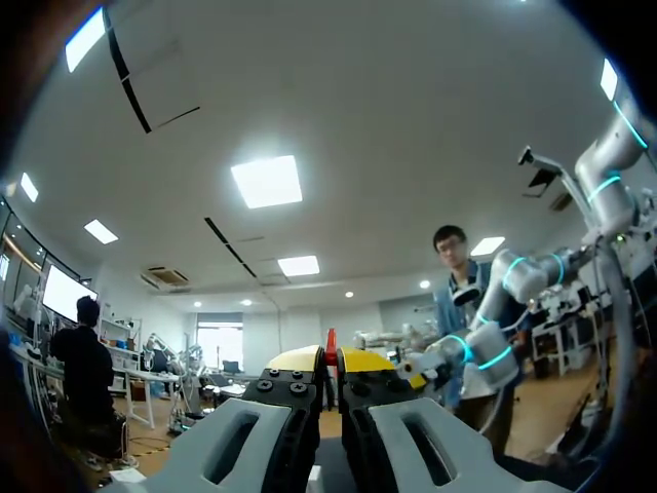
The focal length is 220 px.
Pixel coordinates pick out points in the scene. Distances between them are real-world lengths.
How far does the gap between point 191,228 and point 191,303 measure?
3203 millimetres

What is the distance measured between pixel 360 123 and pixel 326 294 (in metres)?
3.695

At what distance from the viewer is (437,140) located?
1630 millimetres

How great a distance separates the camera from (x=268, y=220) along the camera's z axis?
243.4 centimetres

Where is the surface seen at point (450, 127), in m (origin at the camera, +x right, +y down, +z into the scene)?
(1.039, -1.125, 1.494)

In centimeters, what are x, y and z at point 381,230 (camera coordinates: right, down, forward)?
(65.3, -32.0, 290.7)

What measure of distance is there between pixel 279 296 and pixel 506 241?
5.158 m

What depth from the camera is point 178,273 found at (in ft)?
10.635

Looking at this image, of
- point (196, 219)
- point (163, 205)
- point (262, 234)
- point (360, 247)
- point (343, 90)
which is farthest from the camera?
point (360, 247)

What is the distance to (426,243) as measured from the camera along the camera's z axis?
11.111 ft

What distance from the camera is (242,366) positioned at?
4.691 m

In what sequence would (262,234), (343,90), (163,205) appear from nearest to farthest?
(343,90), (163,205), (262,234)

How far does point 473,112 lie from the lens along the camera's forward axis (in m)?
1.295

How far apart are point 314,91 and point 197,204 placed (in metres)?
1.657

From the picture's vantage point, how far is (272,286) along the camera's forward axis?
4071 millimetres

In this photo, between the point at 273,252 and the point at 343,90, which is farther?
the point at 273,252

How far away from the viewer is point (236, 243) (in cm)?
275.1

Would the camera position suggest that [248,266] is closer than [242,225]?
No

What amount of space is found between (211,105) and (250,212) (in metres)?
1.294

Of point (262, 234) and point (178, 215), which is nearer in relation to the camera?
point (178, 215)

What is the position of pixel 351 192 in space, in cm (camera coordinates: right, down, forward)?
(18.9, -64.1, 220.4)

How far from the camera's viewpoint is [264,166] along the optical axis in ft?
5.576

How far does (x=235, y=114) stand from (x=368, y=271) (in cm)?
339.7
